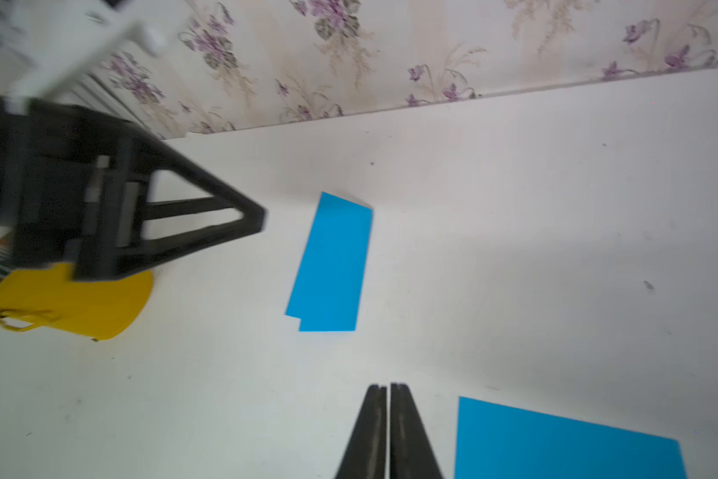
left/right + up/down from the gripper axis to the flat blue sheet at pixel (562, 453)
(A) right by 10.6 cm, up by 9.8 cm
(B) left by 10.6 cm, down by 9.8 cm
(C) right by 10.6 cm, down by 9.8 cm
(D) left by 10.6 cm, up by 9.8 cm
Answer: C
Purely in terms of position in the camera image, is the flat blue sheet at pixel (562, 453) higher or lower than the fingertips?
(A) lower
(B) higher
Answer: A
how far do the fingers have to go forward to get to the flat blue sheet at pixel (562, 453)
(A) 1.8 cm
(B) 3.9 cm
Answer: B
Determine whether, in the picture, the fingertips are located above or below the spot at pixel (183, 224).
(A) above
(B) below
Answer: B
